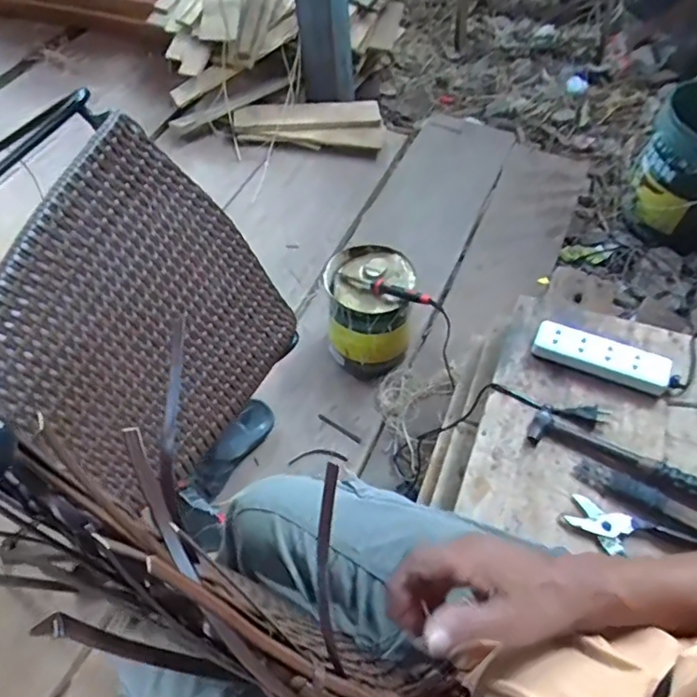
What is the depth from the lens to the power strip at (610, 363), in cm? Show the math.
Edges: (535, 335), (670, 380)
Actual size across the line of sight ≈ 18.8 cm
Size in the image = sqrt((670 - 535)^2 + (380 - 335)^2) = 142 px
Focal length ≈ 570 px
Distance = focal length * actual size / size in the image = 570 * 18.8 / 142 = 75.5 cm
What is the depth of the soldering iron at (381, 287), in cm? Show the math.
Edges: (340, 280), (430, 297)
Actual size across the line of sight ≈ 16.3 cm
Size in the image = sqrt((430 - 340)^2 + (297 - 280)^2) = 92 px
Distance = focal length * actual size / size in the image = 570 * 16.3 / 92 = 101.0 cm
